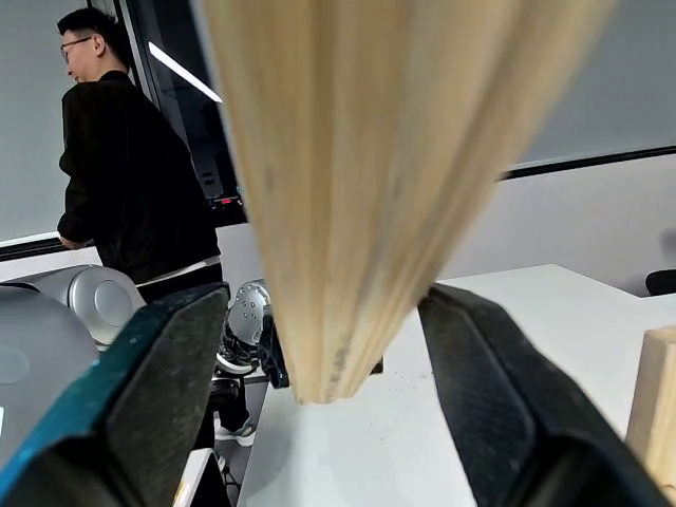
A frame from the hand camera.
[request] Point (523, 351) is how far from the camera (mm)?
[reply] About 57 millimetres.
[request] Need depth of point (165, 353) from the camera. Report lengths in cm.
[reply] About 6.5 centimetres.
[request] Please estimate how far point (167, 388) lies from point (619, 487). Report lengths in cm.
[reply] About 7.4 centimetres.
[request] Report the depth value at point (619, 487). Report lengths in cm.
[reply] About 3.8 centimetres.
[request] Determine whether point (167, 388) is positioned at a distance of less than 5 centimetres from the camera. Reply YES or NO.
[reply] NO.
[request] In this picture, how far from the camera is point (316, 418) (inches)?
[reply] About 19.0 inches.
